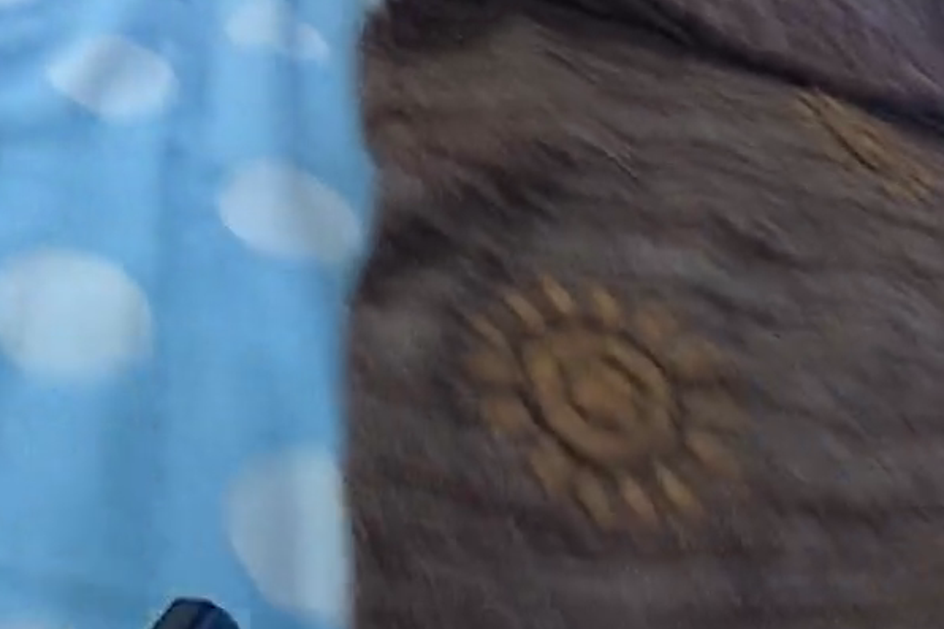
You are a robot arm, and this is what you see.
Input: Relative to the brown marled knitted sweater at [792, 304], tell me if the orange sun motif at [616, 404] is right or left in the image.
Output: left
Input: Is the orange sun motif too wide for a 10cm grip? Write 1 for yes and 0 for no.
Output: 0
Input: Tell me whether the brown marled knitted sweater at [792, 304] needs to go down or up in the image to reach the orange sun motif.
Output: down
